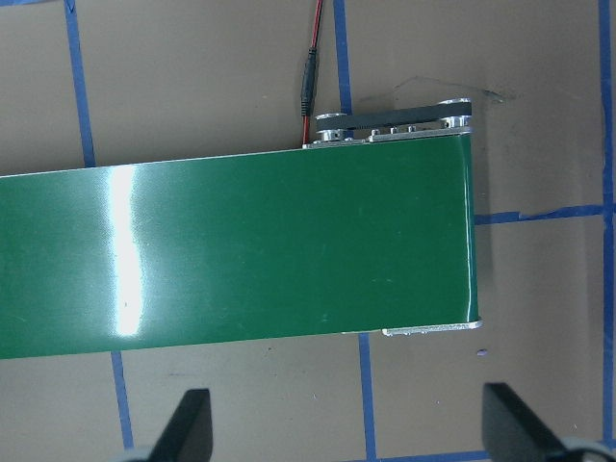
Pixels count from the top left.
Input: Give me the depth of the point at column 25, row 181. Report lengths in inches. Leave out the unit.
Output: 14.1
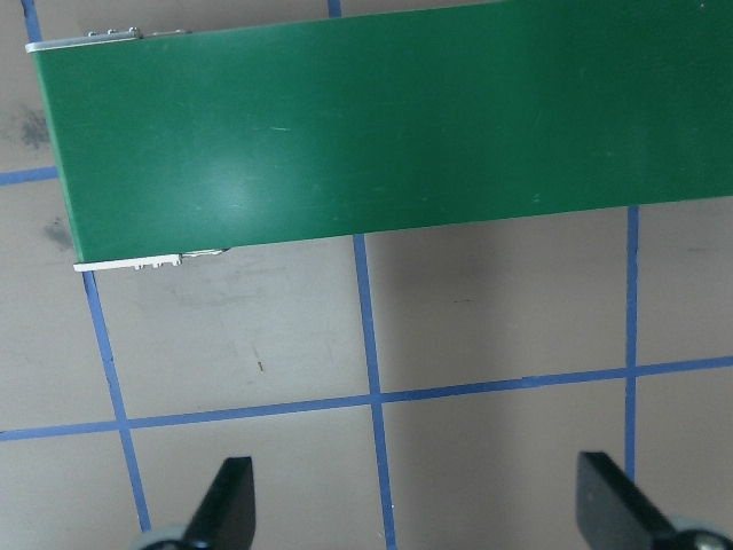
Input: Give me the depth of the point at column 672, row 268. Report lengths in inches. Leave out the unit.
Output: 18.7
